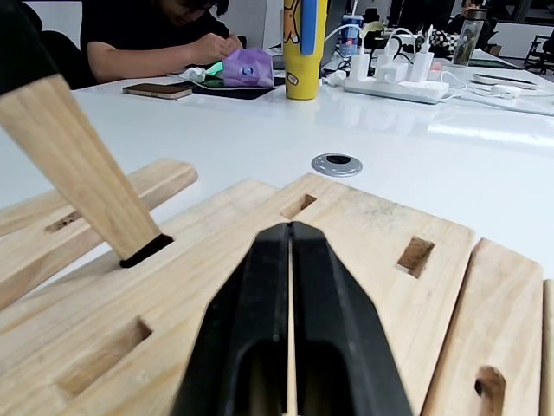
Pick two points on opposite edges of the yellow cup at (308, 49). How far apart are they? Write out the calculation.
Actual size ≈ 7.8 cm
Opposite edges: (284, 49), (323, 49)
Apparent size = 323 - 284 = 39 px
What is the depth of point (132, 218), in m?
0.142
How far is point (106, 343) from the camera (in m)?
0.111
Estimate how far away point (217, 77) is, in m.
0.730
